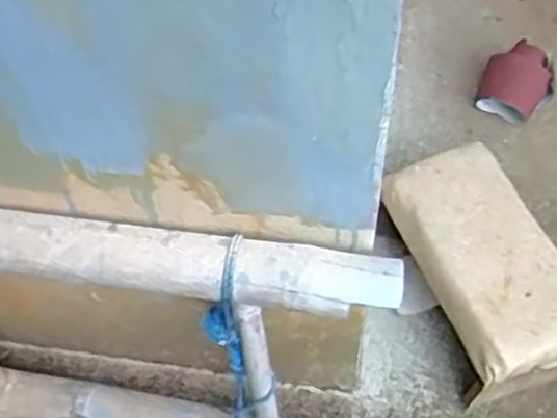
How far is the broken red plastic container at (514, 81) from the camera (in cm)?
141.3
